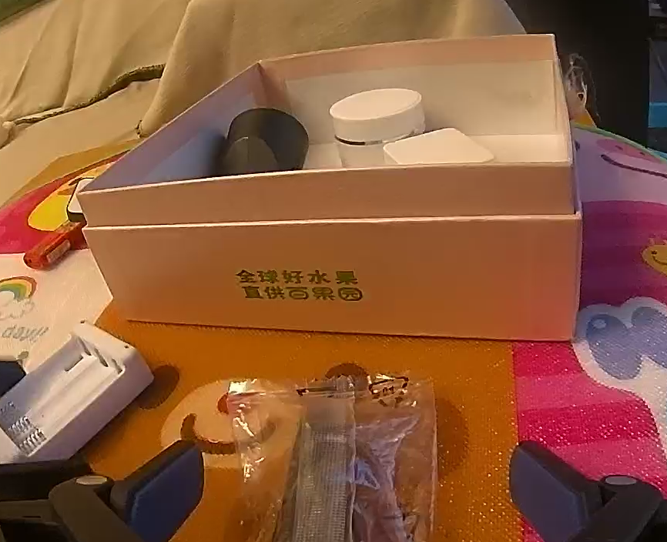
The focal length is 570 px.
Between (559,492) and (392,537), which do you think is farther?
(392,537)

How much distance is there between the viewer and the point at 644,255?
0.22 m

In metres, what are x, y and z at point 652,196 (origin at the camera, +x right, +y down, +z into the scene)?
(0.165, -0.041, 0.264)

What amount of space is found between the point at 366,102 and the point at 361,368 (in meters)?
0.18

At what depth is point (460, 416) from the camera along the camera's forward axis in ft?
0.57

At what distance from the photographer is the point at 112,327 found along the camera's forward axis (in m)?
0.26

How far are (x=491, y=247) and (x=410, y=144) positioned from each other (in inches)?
5.51

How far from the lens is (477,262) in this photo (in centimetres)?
18.0

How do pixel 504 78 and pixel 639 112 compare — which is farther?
pixel 639 112

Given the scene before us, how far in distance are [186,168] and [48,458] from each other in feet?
0.56

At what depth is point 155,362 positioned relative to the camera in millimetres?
230

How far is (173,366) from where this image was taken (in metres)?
0.23

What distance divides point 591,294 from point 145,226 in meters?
0.18

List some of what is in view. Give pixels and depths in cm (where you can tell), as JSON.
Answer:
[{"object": "pink box", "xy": [346, 288], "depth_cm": 20.5}, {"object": "flat white square", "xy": [438, 150]}, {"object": "covered sofa", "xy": [115, 48], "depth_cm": 109.4}, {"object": "charger", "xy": [61, 387], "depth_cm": 20.7}, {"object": "black cylinder", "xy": [264, 141], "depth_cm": 30.7}, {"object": "white jar", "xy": [377, 118], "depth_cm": 30.4}]

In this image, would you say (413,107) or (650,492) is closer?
(650,492)

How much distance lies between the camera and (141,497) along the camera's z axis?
96 millimetres

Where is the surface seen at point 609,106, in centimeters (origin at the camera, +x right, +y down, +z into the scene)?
(52.2, -32.3, 97.7)

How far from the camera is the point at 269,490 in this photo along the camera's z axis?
6.35 inches
